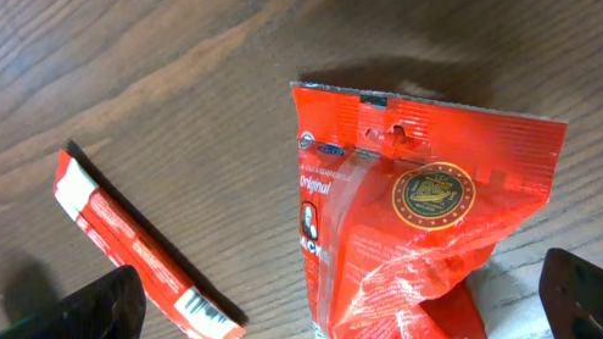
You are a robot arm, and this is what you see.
- need to line the fingers up with the red packet near column 109, row 226, which way, left or right?
= left
- How far forward along the gripper's axis does the red packet near column 109, row 226 sit relative to the gripper's fingertips in millimetres? Leave out the unit.
= 121
